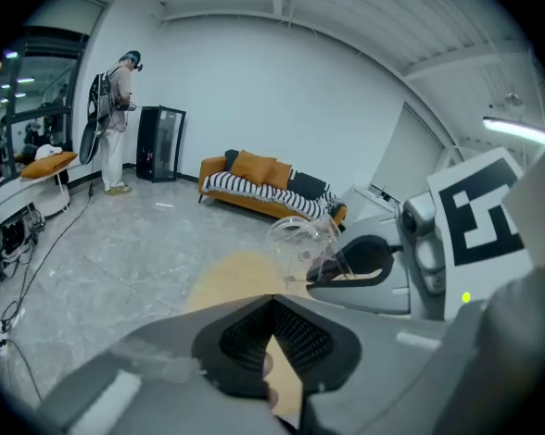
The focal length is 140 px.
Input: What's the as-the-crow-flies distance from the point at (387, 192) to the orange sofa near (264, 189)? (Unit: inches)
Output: I'd say 84 in.
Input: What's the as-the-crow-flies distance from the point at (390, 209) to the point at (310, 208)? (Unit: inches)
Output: I'd say 46 in.
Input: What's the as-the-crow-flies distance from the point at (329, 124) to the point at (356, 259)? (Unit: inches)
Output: I'd say 78 in.
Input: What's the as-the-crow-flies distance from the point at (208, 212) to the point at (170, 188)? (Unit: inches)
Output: I'd say 30 in.
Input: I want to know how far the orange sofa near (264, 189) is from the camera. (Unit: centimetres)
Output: Roughly 146 cm.
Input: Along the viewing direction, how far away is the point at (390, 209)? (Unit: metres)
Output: That's 1.57 m.
